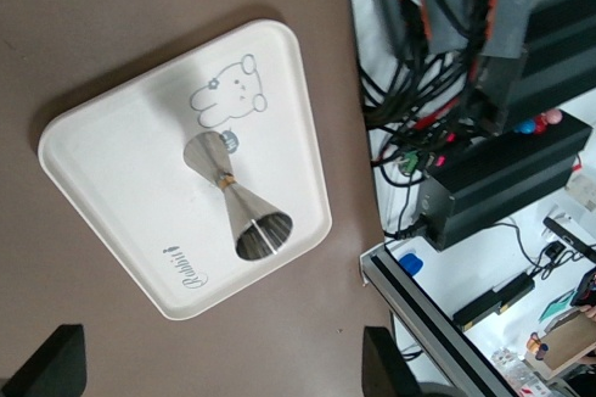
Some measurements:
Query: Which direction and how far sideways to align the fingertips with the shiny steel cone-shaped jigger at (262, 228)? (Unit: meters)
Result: right by 0.016 m
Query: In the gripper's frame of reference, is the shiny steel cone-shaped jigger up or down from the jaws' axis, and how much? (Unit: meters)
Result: up by 0.010 m
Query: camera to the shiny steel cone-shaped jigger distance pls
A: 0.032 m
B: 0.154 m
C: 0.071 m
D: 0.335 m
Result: D
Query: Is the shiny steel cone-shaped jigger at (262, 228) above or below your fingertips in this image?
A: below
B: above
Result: B
